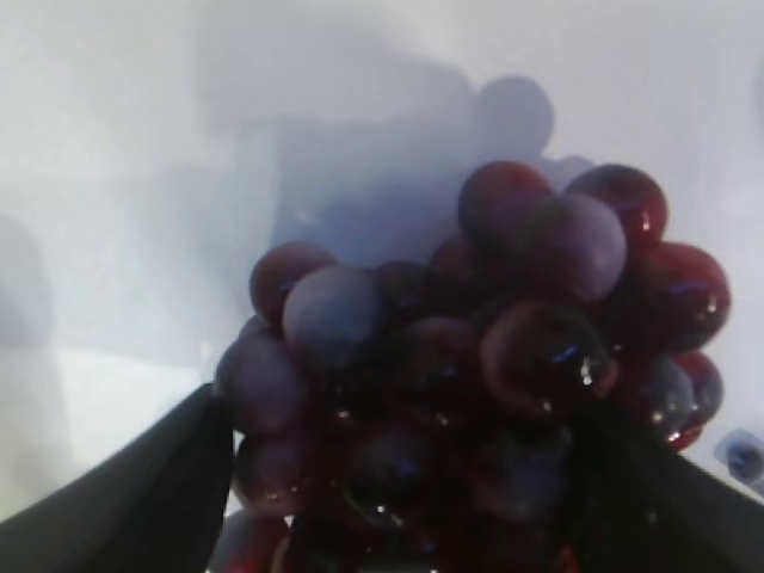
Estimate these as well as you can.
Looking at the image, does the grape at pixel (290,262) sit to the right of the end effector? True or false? false
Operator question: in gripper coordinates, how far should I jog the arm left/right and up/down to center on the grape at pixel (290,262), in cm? left: 2.0 centimeters and up: 3.3 centimeters
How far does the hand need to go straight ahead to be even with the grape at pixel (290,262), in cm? about 0.6 centimeters
